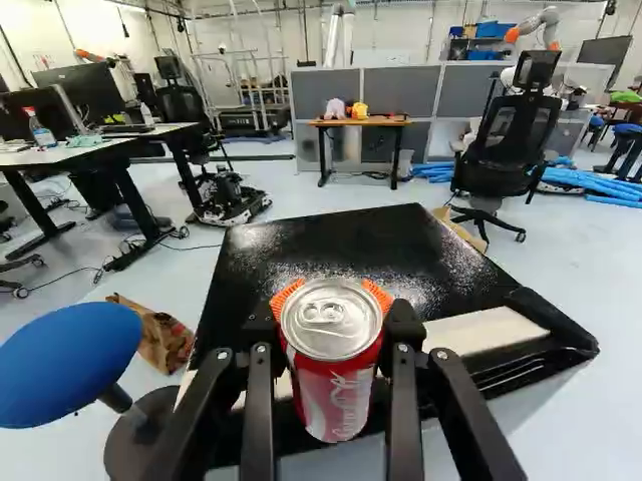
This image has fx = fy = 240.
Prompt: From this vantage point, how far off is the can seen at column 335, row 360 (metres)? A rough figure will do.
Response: 0.11

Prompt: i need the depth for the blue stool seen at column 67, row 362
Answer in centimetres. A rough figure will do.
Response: 48

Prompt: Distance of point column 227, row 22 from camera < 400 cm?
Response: No

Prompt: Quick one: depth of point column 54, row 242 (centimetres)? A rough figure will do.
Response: 208

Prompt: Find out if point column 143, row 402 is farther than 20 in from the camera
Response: Yes

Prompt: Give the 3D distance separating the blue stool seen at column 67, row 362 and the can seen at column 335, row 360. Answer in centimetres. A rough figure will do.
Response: 68

